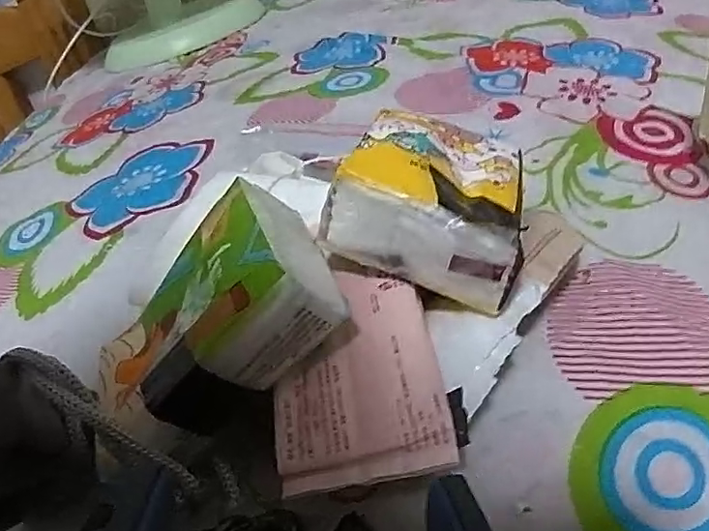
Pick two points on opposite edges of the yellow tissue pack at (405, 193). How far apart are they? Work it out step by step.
Actual size ≈ 4.7 cm
Edge pixels: (338, 167), (520, 238)
Size in the image = √((520 − 338)² + (238 − 167)²) = 195 px
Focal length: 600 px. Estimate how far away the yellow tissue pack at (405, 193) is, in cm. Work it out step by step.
Depth = focal length × actual size ÷ size in the image = 600 × 4.7 ÷ 195 = 14.5 cm
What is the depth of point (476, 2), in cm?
40.9
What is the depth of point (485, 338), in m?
0.142
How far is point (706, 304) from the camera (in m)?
0.150
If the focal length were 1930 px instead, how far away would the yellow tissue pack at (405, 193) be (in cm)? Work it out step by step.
Depth = focal length × actual size ÷ size in the image = 1930 × 4.7 ÷ 195 = 46.5 cm
